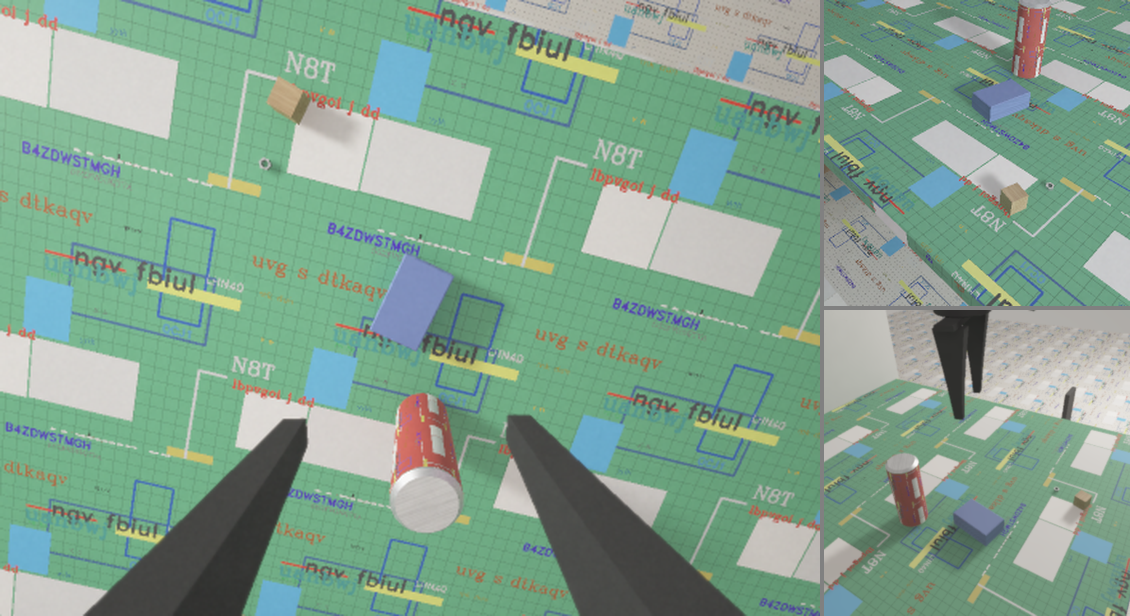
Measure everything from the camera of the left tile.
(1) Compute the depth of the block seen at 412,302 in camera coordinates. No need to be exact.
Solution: 34 centimeters
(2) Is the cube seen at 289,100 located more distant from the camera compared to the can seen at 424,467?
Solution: Yes
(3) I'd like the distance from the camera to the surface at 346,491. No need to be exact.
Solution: 41 centimeters
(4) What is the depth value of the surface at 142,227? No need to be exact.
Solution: 36 centimeters
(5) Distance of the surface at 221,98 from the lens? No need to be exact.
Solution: 34 centimeters
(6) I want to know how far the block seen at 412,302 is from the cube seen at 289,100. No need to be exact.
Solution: 20 centimeters
